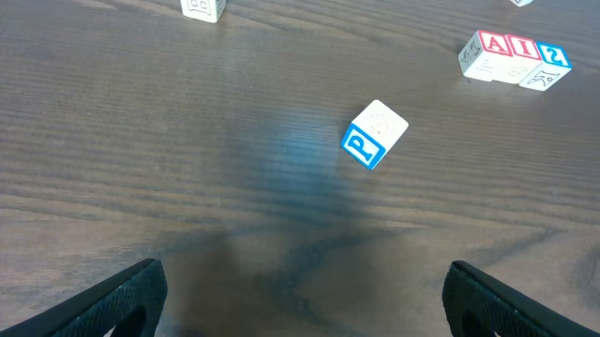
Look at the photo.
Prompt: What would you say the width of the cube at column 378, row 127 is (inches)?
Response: 1.1 inches

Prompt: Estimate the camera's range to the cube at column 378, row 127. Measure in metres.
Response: 0.201 metres

